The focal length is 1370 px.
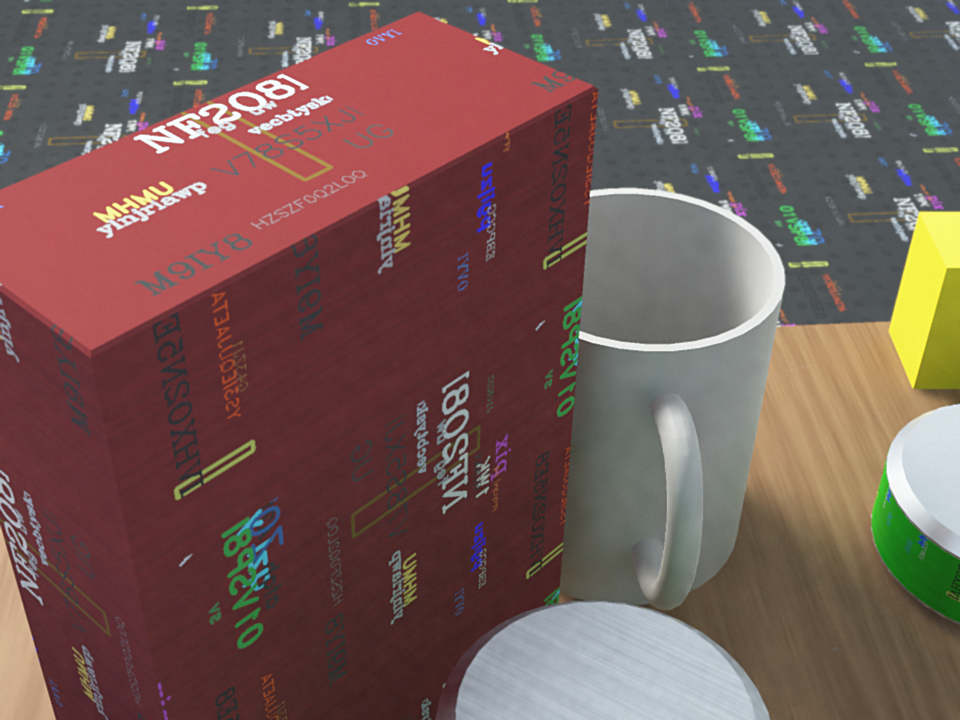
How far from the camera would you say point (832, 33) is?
2.975 metres

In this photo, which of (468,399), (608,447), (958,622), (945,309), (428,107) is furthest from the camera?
(945,309)

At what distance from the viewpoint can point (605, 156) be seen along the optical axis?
8.354 ft

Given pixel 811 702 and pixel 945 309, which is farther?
pixel 945 309

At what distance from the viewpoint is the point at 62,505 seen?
0.282m

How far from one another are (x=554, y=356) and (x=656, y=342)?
13.1cm

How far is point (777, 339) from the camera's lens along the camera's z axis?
0.559 m

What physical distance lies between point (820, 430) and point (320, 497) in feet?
0.872

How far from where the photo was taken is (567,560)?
0.440 m

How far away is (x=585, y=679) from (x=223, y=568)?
80mm

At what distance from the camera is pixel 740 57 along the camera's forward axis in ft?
9.438

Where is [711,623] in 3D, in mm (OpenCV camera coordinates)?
(75, 85, 441)

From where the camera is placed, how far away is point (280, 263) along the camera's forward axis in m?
0.262

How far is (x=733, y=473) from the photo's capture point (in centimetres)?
42.8

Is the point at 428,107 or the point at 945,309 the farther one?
the point at 945,309

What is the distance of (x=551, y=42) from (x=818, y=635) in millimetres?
2596

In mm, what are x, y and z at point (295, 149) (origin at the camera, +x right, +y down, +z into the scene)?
(-39, -45, 291)
